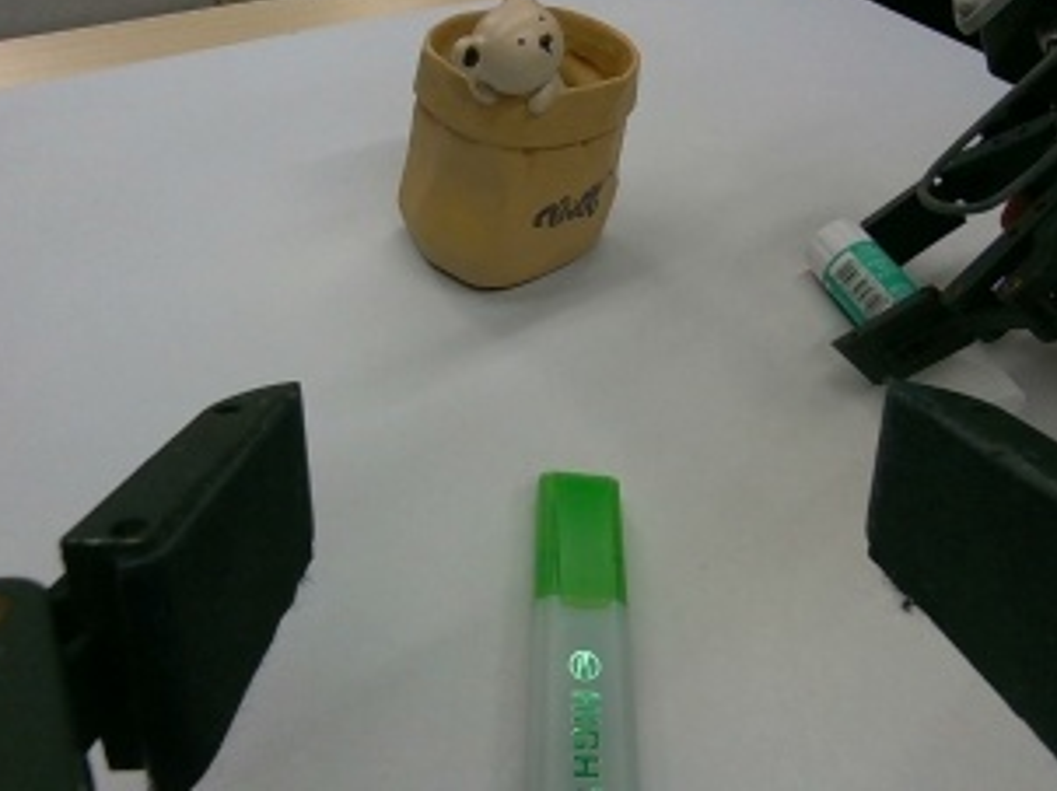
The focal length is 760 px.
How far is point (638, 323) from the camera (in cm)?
28.5
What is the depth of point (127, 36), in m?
0.43
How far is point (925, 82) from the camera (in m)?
0.47
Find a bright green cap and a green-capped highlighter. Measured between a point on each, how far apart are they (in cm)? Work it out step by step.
Bright green cap: pixel (579, 544), depth ≈ 20.2 cm
Green-capped highlighter: pixel (579, 761), depth ≈ 16.4 cm
Difference across the image ≈ 3.9 cm
Depth difference = 20.2 − 16.4 = 3.8 cm
Distance = √(difference across the image² + depth difference²) = √(3.9² + 3.8²) = 5.4 cm
